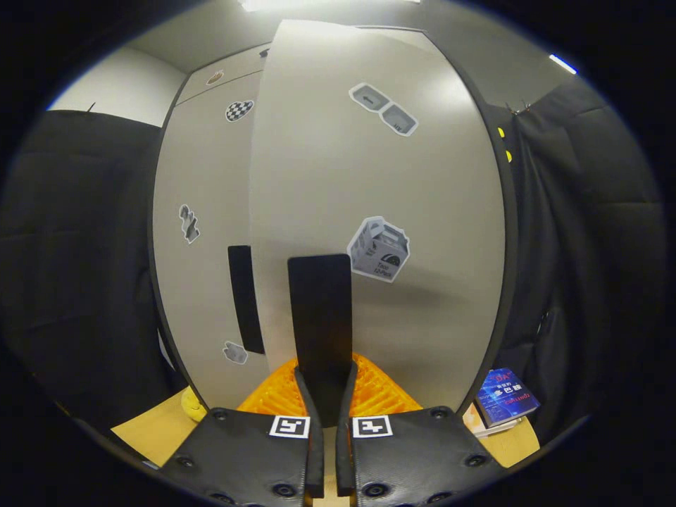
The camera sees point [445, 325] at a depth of 13.8cm.
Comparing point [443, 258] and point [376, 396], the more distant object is point [443, 258].
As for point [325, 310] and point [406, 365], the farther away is point [406, 365].
